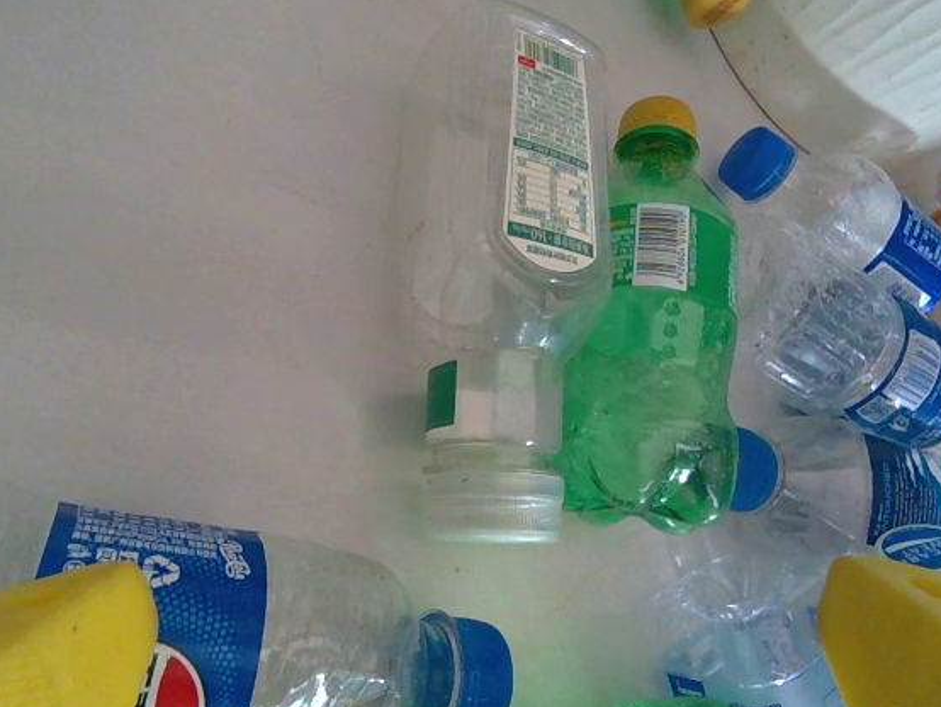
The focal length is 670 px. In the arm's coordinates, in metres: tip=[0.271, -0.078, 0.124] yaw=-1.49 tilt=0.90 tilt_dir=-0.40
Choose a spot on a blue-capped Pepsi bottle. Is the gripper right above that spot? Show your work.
Blue-capped Pepsi bottle: at (286, 626)
Going straight down, the gripper lands at: (328, 584)
Error right in the image ≈ -0.010 m
Error up in the image ≈ -0.008 m
Image right, in the arm's axes = (cos(yaw), sin(yaw)) = (cos(-1.49), sin(-1.49)) = (0.081, -0.997)
Image up, in the arm's axes = (-sin(yaw), cos(yaw)) = (0.997, 0.081)
Move = error right * image right + error up * image up = -0.010 * (0.081, -0.997) + (-0.008) * (0.997, 0.081) = (-0.009, 0.009) m
Target = tip + move = (0.271, -0.078) + (-0.009, 0.009) = (0.262, -0.069) m
Distance to move = sqrt((-0.009)^2 + 0.009^2) = 0.013 m
Lined up (within 0.02 m)? 0.013 < 0.02, so yes
